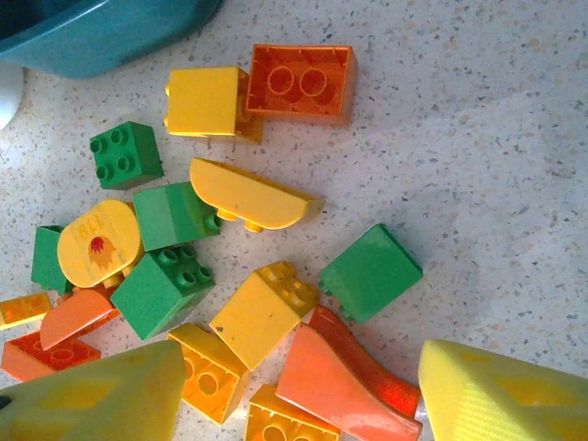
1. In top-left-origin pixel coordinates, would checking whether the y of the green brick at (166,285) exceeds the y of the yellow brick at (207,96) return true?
Yes.
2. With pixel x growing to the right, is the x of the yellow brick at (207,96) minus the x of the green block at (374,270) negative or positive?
Negative.
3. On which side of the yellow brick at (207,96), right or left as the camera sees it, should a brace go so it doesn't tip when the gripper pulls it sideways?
Right.
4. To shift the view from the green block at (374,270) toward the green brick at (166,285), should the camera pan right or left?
Left.
